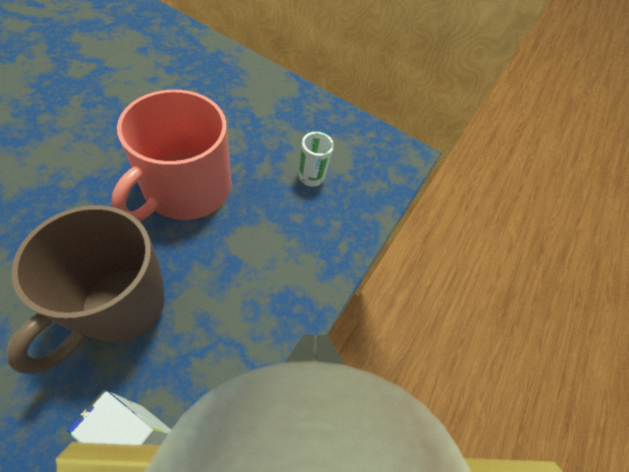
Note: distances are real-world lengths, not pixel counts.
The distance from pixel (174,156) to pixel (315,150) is 14.5 centimetres.
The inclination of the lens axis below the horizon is 59°.
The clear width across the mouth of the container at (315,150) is 2.7 centimetres.
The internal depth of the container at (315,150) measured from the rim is 4.4 centimetres.
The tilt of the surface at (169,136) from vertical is 0°.
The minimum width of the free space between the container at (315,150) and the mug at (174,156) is 6.9 centimetres.
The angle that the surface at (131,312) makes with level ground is 87°.
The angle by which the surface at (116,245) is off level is 84°.
